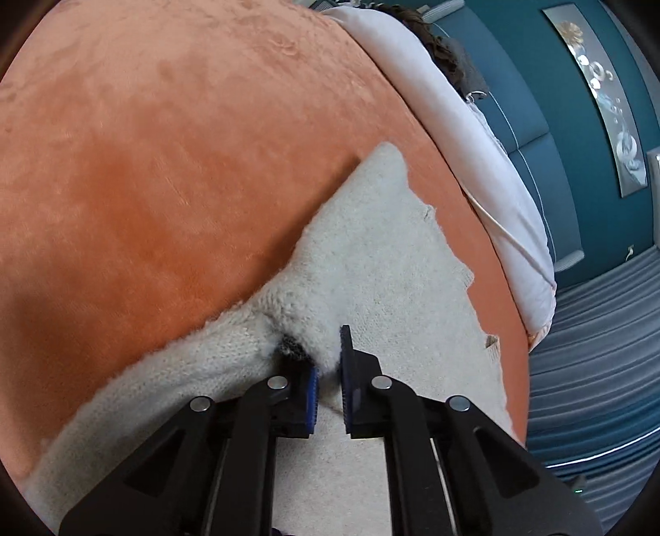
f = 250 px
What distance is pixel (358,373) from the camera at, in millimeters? It's roughly 88 mm from the lens.
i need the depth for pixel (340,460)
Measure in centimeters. Its depth is about 10.4 cm.
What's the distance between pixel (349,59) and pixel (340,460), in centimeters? I'd say 52.9 cm.
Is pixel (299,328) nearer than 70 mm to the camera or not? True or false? false
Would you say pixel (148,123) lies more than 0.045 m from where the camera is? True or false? true
